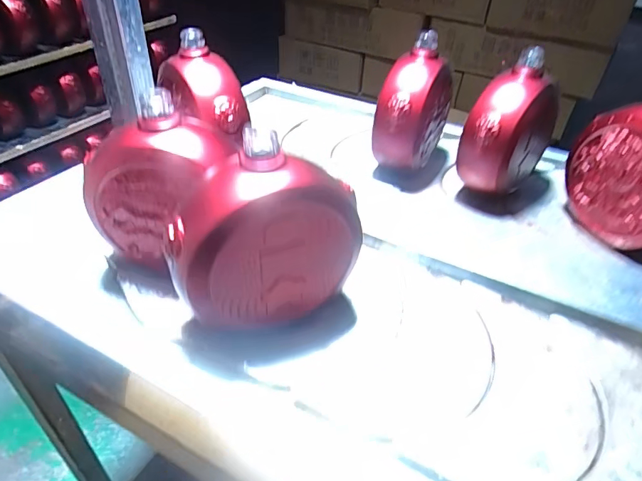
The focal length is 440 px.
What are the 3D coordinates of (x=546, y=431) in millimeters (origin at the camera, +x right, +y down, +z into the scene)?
(153, 130, 301)

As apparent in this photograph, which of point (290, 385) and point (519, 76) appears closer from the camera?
point (290, 385)

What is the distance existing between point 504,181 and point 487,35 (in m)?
1.258

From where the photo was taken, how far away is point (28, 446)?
3.136 ft

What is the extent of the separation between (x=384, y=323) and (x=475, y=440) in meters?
0.116

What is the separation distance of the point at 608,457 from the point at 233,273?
0.273 metres

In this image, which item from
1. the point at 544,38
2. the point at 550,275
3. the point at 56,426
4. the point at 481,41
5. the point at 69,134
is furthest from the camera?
the point at 481,41

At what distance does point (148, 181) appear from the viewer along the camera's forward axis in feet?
1.081

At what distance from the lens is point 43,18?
0.941 metres

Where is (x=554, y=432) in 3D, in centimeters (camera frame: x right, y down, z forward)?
(15.9, 13.0, 30.1)

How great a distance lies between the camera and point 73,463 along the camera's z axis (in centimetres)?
64.2

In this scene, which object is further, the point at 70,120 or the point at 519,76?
the point at 70,120

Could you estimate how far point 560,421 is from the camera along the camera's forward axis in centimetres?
30.8

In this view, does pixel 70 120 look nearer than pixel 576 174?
No

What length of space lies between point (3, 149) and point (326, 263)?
0.983 meters

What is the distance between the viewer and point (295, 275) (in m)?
0.320

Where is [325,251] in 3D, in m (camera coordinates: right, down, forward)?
(0.003, 0.008, 0.317)

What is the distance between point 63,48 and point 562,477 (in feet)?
3.811

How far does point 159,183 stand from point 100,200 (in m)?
0.057

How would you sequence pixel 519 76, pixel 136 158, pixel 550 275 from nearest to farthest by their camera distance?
1. pixel 136 158
2. pixel 550 275
3. pixel 519 76

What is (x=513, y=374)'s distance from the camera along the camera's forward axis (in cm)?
33.7

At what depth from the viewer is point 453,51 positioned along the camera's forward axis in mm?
1598

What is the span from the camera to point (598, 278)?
40.7 cm
